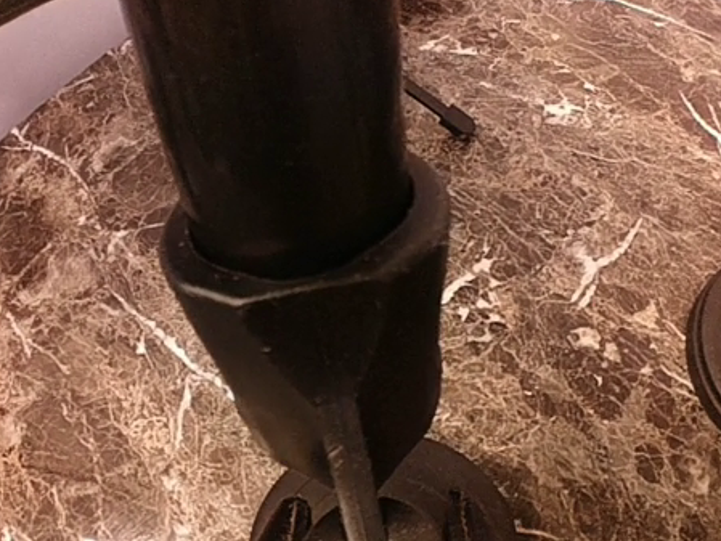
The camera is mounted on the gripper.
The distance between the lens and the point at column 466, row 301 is 278mm.
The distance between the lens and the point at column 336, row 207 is 62mm.
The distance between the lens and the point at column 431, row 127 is 344mm.
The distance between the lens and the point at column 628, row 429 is 228mm.
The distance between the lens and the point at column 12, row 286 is 338mm.
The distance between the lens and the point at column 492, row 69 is 363mm.
